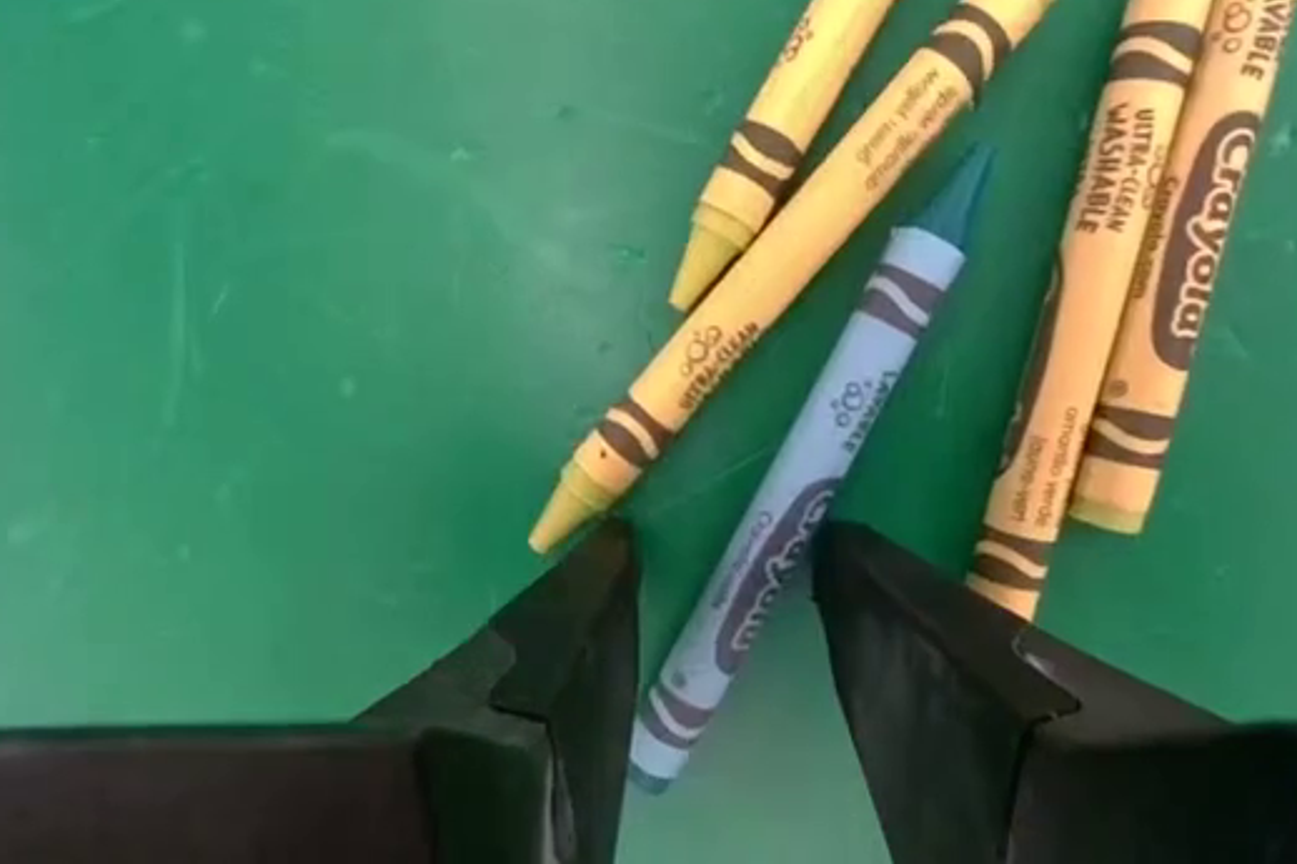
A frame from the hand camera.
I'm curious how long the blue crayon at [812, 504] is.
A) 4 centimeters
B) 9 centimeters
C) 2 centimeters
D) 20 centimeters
B) 9 centimeters
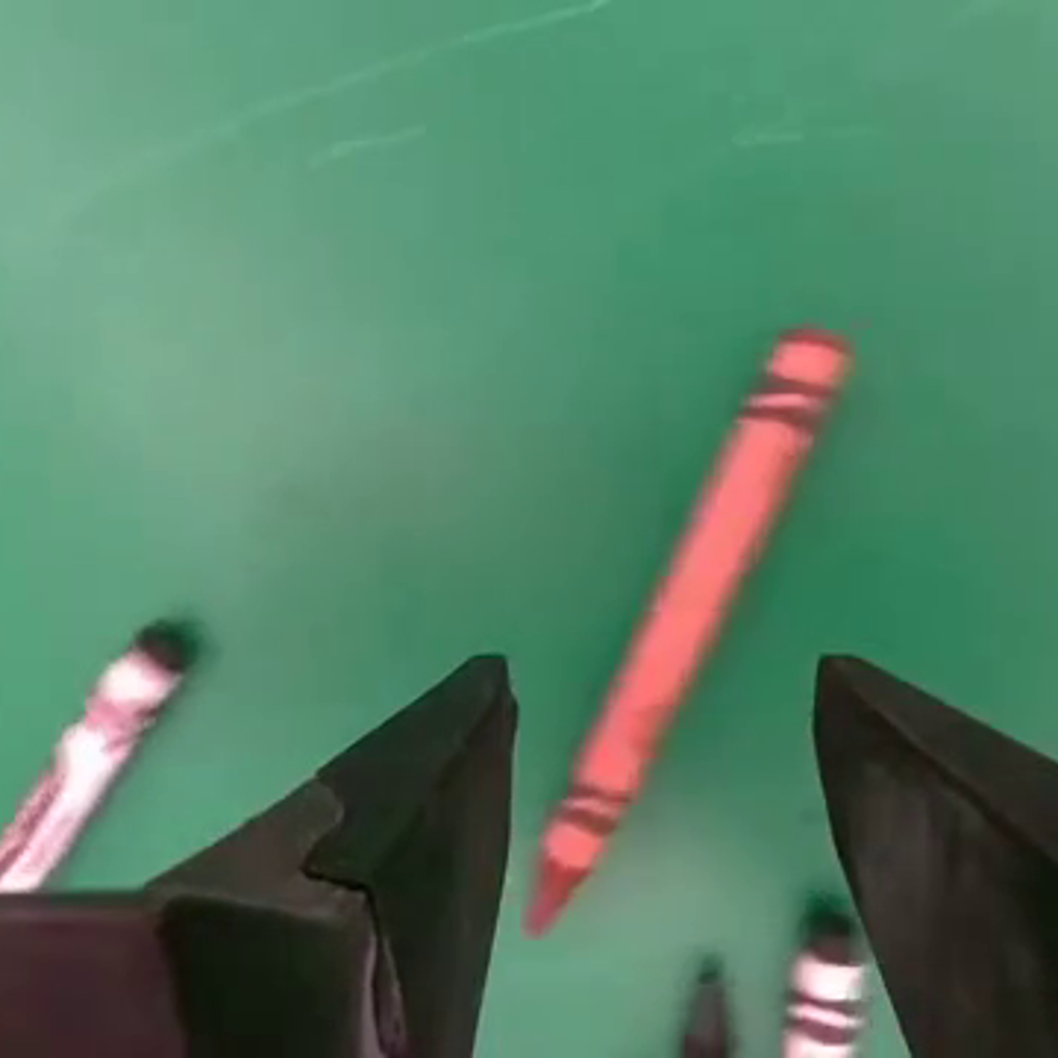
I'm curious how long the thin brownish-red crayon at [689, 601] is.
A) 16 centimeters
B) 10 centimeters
B) 10 centimeters
